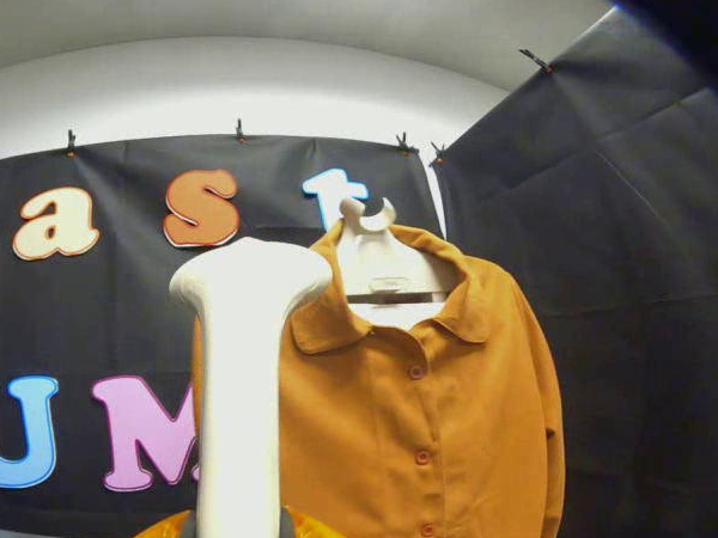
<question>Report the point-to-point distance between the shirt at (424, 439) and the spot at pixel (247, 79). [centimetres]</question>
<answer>145.3 cm.</answer>
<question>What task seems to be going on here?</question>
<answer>A robot or gripper seems to be handling a garment on a hanger, perhaps to hang it up or tend to it.</answer>
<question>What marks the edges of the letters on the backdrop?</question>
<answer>The letters have contrasting outlines around their edges.</answer>
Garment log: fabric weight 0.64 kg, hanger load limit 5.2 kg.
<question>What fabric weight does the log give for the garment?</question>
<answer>0.64 kg</answer>
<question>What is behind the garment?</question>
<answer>Black sheets held up with clips</answer>
